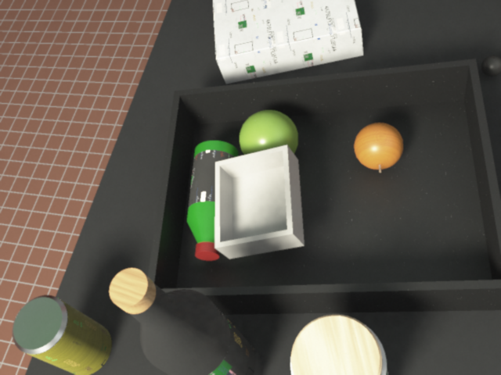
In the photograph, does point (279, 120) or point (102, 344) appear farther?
point (279, 120)

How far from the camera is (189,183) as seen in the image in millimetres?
822

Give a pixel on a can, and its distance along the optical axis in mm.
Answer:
(61, 336), 623 mm

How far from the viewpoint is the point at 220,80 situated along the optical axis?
905 mm

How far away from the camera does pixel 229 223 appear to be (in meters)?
0.71

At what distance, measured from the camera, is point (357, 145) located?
0.74 m

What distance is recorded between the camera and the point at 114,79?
2054mm

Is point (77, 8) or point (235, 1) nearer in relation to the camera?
point (235, 1)

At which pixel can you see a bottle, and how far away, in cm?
(206, 195), 73.4 cm

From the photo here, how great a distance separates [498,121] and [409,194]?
158 millimetres

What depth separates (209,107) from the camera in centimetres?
83.0

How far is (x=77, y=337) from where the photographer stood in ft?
2.14

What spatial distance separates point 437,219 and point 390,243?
0.07 metres

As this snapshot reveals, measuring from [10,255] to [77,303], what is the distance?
1.14 metres

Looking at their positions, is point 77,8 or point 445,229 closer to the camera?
point 445,229

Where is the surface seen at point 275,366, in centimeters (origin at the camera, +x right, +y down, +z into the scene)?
(2.9, 20.9, 67.4)

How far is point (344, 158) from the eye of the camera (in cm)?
78.5

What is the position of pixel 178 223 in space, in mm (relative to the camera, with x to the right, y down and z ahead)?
(-96, 48, 769)

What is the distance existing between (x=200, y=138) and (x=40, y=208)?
1.17 m
